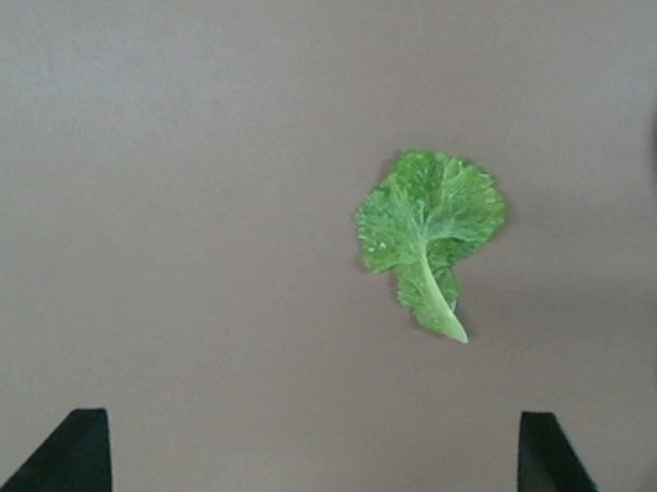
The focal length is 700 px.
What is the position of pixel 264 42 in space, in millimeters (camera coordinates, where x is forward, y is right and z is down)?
(603, -56, -180)

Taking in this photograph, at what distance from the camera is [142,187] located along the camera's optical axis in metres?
0.627

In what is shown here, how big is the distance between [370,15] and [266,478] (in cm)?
43.5

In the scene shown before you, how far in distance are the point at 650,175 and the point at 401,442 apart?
1.101 feet

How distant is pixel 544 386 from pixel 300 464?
23.8 centimetres

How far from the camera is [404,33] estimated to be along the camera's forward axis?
59.9 centimetres

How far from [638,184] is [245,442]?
432 mm

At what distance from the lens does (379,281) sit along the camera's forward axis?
2.091 feet

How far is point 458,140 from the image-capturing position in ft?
2.015

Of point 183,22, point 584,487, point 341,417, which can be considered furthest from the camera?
point 341,417

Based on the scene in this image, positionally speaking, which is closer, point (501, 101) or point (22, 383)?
point (501, 101)

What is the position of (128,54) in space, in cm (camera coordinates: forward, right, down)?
(60.8, -17.6, -16.9)

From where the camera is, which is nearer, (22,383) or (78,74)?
(78,74)

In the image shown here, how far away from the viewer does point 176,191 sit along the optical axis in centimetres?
62.7

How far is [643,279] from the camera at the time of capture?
63.0 cm

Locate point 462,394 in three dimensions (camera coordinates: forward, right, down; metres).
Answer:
(0.653, 0.124, 0.136)

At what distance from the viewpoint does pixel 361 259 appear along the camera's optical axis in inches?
24.97

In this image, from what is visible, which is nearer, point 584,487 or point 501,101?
point 584,487

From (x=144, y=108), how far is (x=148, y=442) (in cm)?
30.7

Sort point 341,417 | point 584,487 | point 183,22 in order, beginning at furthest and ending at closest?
1. point 341,417
2. point 183,22
3. point 584,487

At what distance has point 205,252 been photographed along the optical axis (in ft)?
2.088

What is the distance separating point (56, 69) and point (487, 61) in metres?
0.381

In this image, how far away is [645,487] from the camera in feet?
2.173
